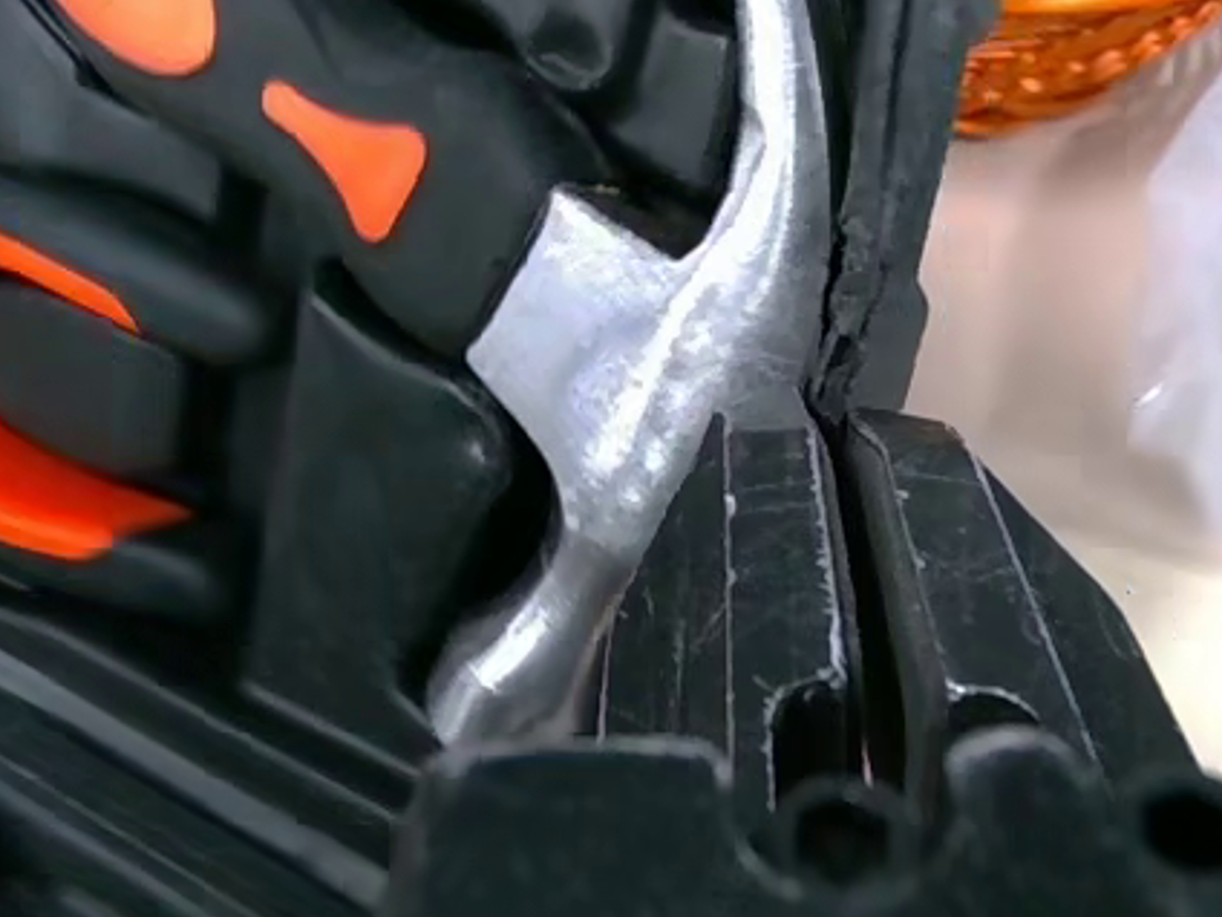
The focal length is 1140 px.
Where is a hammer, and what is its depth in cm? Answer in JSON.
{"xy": [615, 338], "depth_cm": 12.3}
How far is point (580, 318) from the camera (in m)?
0.12
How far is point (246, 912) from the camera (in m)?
0.14
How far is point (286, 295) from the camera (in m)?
0.14
